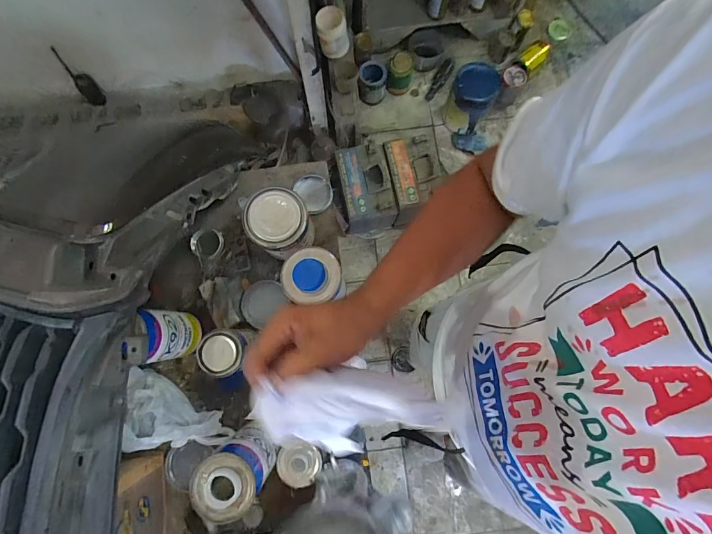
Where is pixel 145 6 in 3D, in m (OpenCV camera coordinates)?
(-0.602, -0.745, 1.068)

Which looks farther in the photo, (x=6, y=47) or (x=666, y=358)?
(x=6, y=47)

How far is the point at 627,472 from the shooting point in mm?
224

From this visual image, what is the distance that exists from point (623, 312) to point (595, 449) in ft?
0.321

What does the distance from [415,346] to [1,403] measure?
1.872ft

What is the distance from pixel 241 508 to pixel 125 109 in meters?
1.468

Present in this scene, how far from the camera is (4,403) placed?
423 millimetres

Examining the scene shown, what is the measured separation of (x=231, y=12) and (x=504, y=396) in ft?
3.975

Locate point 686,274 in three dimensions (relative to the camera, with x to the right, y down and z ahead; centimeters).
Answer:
(17.2, 0.4, 19.5)

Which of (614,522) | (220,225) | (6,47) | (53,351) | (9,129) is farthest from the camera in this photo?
(9,129)

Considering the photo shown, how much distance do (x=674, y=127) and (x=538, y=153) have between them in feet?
0.382

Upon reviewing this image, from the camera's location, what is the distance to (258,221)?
1.999 feet

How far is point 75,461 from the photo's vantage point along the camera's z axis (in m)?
0.427

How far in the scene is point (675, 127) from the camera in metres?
0.199

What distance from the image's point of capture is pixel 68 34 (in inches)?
44.94

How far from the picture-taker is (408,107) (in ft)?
5.413

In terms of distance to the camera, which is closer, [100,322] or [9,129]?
[100,322]

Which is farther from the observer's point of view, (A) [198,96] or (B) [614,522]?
(A) [198,96]

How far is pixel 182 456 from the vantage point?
665mm

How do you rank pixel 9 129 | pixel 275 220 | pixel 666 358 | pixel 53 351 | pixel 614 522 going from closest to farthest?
pixel 666 358
pixel 614 522
pixel 53 351
pixel 275 220
pixel 9 129

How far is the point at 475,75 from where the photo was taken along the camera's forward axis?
142.4cm

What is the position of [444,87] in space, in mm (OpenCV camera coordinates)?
(384, -778, 1616)

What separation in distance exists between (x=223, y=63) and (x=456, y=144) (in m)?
0.952
